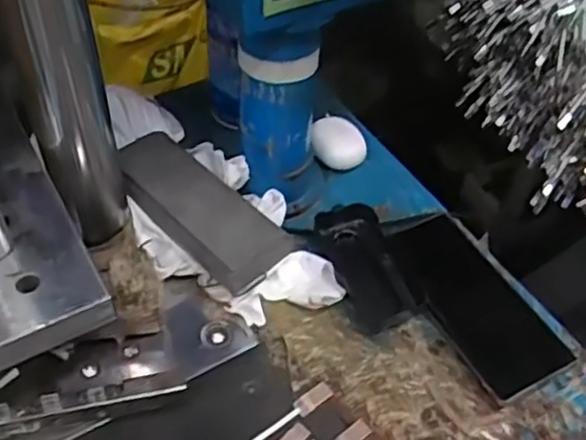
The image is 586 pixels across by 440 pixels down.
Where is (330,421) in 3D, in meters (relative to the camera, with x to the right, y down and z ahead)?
(0.025, 0.136, 0.455)

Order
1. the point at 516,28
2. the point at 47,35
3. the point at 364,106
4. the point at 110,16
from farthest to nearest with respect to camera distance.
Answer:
the point at 364,106, the point at 110,16, the point at 516,28, the point at 47,35

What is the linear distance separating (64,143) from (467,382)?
320 mm

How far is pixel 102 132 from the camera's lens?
0.451 meters

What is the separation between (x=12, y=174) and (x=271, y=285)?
0.199 metres

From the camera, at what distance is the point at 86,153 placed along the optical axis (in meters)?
0.453

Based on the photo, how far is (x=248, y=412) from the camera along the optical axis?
46.5 centimetres

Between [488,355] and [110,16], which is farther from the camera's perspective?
[110,16]

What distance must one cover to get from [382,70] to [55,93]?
1.727 m

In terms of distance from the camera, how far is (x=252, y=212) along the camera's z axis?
0.505m

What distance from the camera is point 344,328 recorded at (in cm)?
50.3

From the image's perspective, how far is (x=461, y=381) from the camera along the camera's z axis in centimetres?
47.9

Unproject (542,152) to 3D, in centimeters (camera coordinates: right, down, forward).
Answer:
(28.5, -7.7, 76.4)

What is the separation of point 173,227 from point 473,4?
478 millimetres

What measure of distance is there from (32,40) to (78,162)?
95 mm

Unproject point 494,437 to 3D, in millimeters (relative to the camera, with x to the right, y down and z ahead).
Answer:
(136, 147, 452)

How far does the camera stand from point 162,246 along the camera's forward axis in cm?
51.4

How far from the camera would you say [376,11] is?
1954mm

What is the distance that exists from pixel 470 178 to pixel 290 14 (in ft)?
4.334

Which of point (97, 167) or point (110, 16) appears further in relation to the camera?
point (110, 16)

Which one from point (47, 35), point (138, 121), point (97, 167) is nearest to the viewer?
point (47, 35)

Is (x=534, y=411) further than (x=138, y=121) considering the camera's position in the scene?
No

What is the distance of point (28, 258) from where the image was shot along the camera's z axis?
1.276 ft
